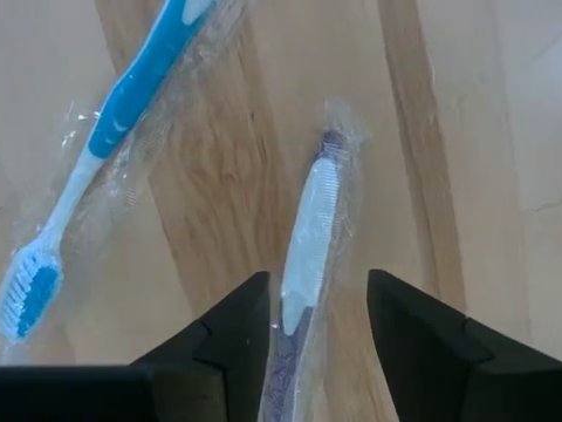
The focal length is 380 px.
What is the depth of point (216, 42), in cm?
12.2
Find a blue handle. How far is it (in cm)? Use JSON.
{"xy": [134, 92], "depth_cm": 11.8}
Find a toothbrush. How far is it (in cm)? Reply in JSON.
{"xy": [307, 258], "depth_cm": 13.1}
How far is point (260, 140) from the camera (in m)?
0.130
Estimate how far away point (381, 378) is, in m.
0.153
